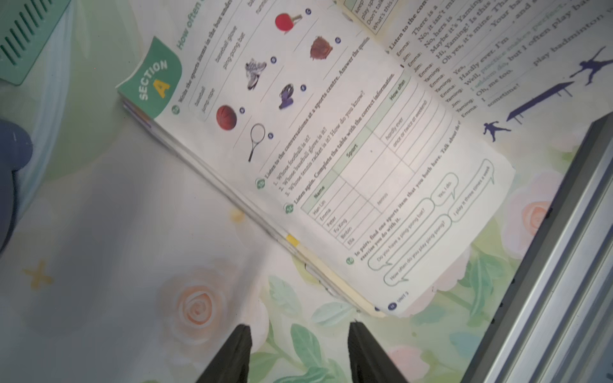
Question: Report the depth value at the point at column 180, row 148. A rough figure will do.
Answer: Approximately 17 cm

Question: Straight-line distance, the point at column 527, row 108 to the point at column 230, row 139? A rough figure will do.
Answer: Approximately 24 cm

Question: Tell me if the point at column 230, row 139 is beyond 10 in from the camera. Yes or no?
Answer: No

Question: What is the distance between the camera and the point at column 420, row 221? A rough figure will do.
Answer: Approximately 17 cm

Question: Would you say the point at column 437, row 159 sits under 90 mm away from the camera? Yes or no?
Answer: No

